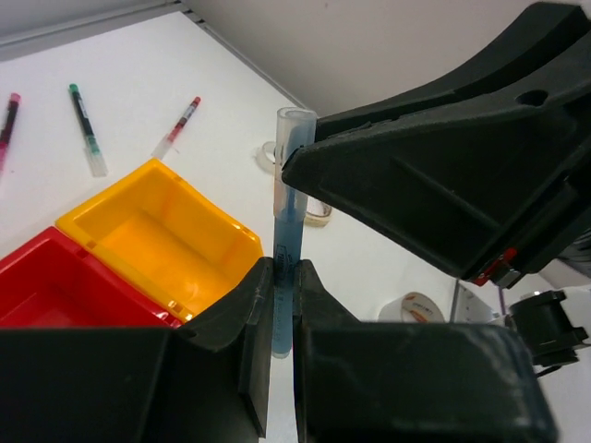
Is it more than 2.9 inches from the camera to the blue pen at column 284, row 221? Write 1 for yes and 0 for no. 1
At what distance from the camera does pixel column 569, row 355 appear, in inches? 16.6 inches
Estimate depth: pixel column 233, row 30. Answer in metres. 0.736 metres
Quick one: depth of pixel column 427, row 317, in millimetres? 522 millimetres
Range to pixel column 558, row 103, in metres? 0.104 metres
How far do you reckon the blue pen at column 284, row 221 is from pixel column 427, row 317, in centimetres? 45.7 centimetres
